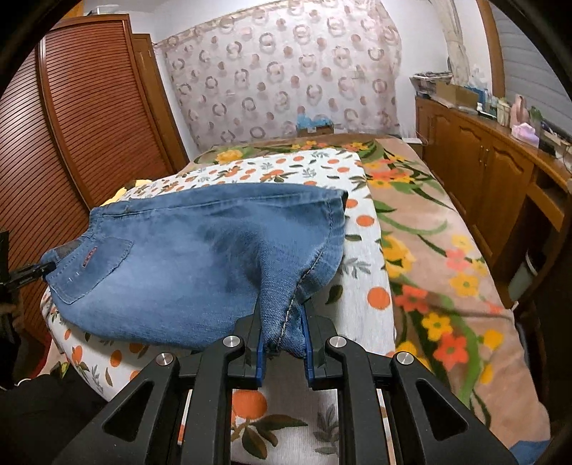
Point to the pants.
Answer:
(178,257)

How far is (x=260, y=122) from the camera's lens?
1.903 m

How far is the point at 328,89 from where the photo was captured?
1.653m

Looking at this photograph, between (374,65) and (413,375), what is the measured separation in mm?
2272

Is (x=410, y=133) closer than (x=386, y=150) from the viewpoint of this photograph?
No

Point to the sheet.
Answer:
(361,286)

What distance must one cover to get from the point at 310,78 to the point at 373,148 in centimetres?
110.2

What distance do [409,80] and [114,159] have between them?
2.406 metres

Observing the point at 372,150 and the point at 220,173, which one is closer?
the point at 220,173

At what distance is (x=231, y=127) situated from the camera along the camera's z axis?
1935mm

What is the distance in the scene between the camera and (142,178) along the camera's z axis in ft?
3.866

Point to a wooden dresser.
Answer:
(483, 172)

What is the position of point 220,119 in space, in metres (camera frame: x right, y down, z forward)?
(-0.664, -1.229, 1.886)

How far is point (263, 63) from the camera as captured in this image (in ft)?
4.994

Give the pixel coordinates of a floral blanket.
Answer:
(447, 250)

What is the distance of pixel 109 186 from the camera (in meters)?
0.914

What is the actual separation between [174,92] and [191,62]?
36.4 centimetres

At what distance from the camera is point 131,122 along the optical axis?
3.355 feet

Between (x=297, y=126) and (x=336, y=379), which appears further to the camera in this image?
(x=297, y=126)

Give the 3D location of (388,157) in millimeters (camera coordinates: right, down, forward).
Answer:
(497, -442, 988)

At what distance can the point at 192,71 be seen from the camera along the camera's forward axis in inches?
60.91
